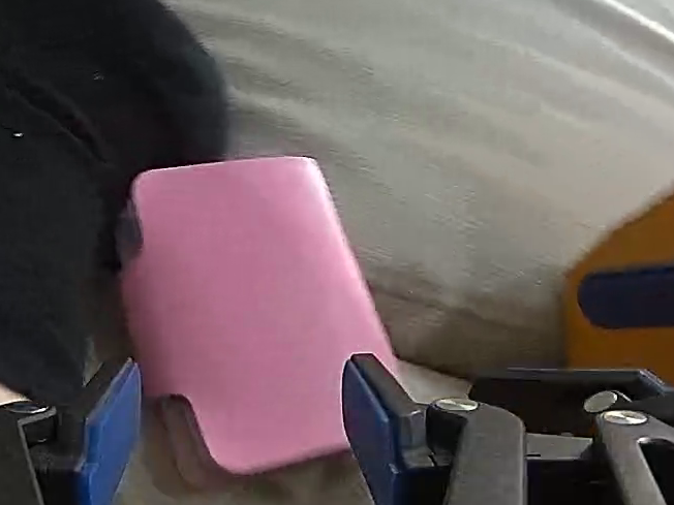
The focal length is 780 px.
[request] After a left-right mirror of this image, would the black sock located at (37, 81) sit in the left or right half?
[reply] right
[request] Does hugging the right side of the frame give less or more clearance from the black sock located at (37, 81) than hugging the left side?
[reply] more
